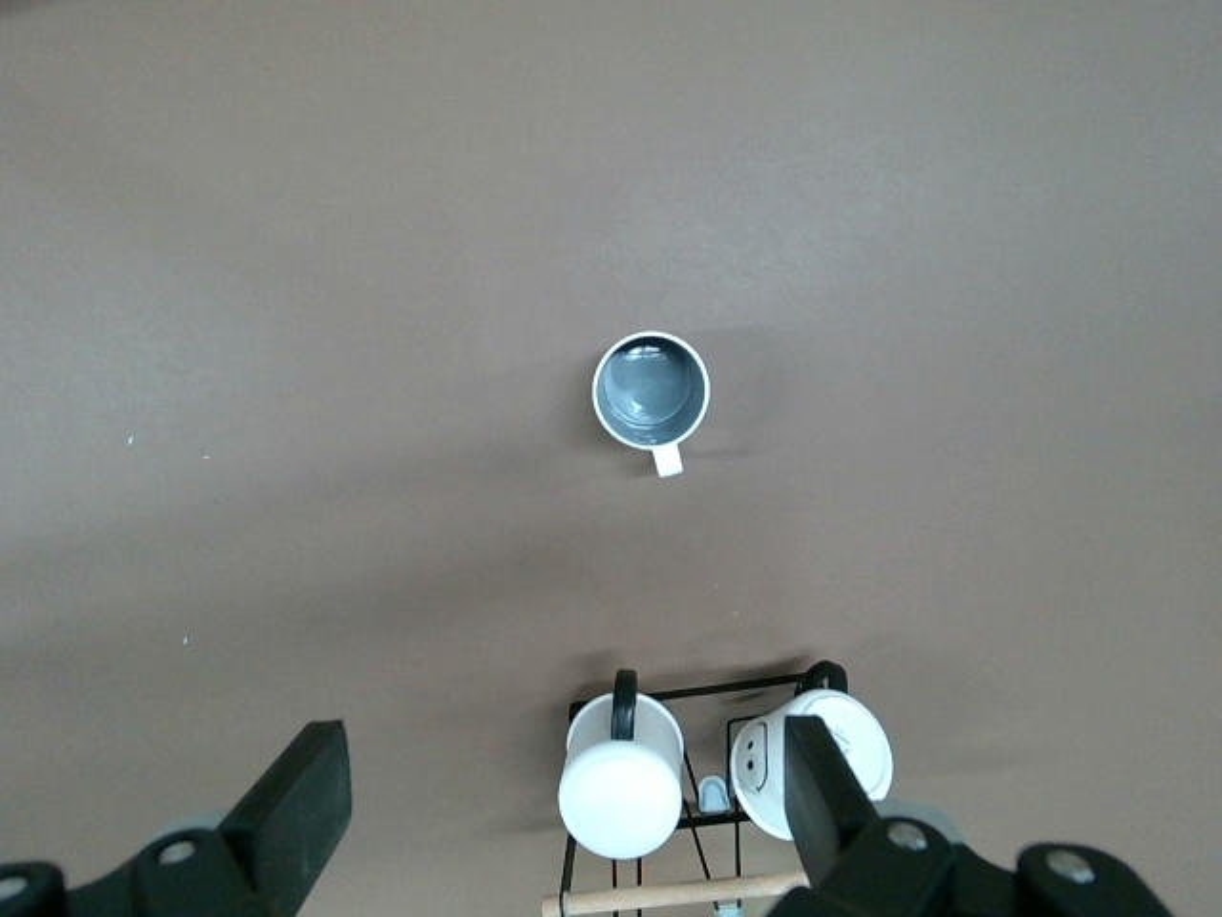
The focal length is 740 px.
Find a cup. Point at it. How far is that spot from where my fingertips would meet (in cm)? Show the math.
Where the fingertips would meet: at (567, 730), depth ≈ 16.4 cm
Cup: at (652, 381), depth ≈ 60.2 cm
Ahead = object depth - fingertip depth = 60.2 - 16.4 = 43.8 cm
Right of the fingertips ≈ 4.0 cm
Down from the fingertips ≈ -12.5 cm
Distance = sqrt(ahead^2 + right^2 + down^2) = sqrt(43.8^2 + 4.0^2 + (-12.5)^2) = 45.7 cm
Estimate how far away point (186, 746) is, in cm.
68.5
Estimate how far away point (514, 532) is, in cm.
63.7
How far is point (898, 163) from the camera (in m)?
0.571
